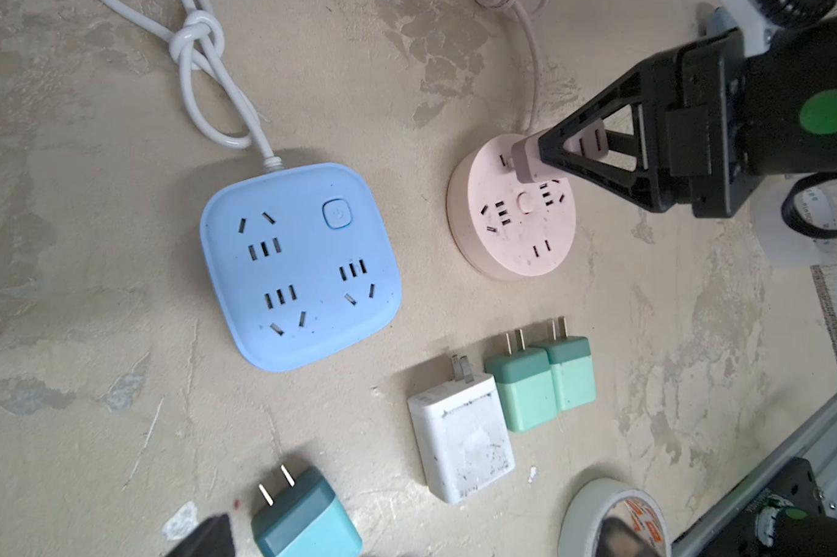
For a loop over y counting up from 0 in top-left-origin pixel coordinates, which is reached first, the blue square power strip at (x=301, y=262) or the teal plug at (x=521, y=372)? the blue square power strip
Would shifting the teal plug a little to the right in the picture bring it closer to the blue square power strip at (x=301, y=262) there? no
Sweeping a ruler's edge bottom-to-top across the picture, which object does it meet first, the teal plug or the blue square power strip at (x=301, y=262)? the teal plug
To avoid crossing, the arm entering from the image's right edge should take which object, the teal plug or the blue square power strip at (x=301, y=262)? the teal plug
Which answer, right or left, is the mistaken side of the gripper where the round pink power strip at (x=513, y=222) sits in the camera view? left
